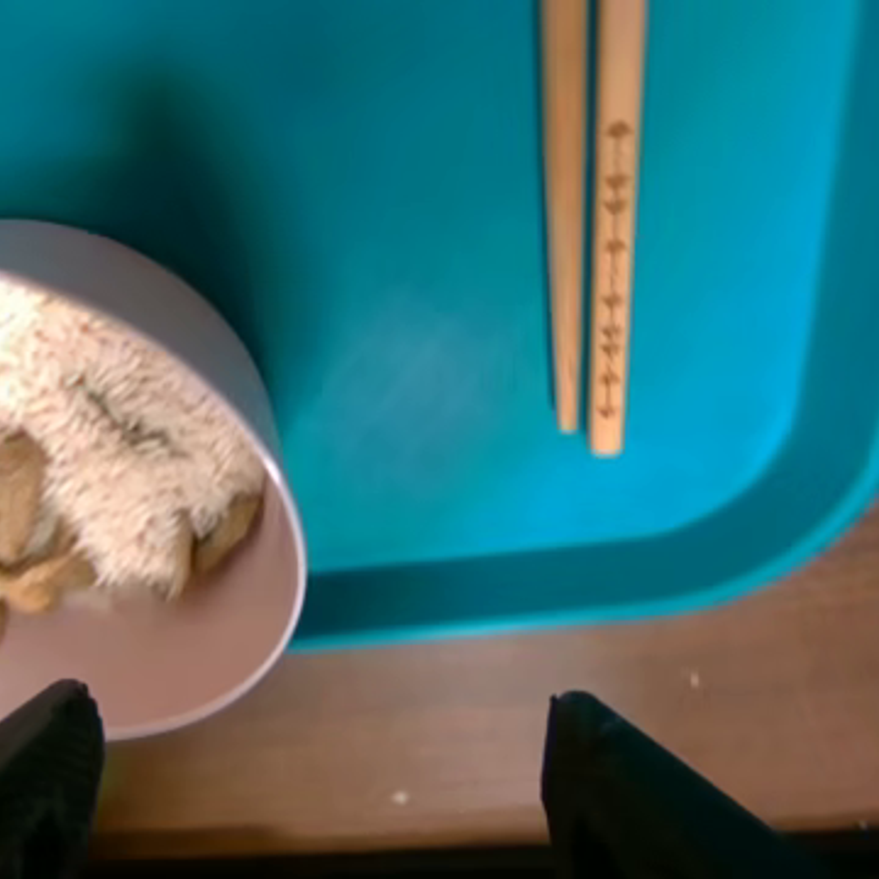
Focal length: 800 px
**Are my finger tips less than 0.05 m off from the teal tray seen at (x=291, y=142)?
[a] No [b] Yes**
a

